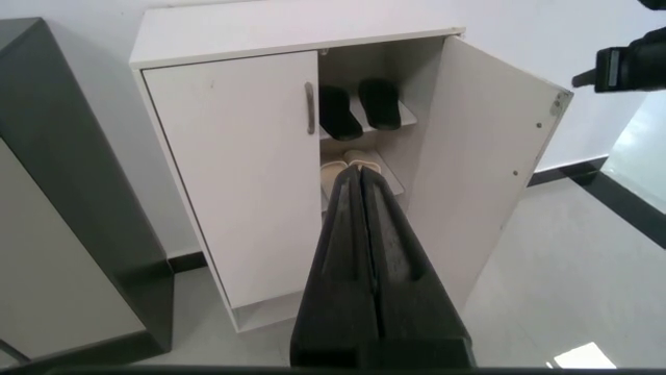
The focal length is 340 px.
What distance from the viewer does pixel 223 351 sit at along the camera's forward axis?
2.660 ft

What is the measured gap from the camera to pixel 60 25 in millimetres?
534

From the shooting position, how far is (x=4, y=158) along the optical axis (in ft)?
1.335

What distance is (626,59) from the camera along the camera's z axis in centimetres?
36.6

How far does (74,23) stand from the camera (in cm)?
53.7

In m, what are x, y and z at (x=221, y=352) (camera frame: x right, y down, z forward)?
(-0.272, 0.391, 0.813)

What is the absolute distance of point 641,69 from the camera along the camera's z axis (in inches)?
14.08

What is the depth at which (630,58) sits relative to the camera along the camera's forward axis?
363mm

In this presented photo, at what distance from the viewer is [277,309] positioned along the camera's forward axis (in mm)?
855

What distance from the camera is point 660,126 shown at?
3.732 ft
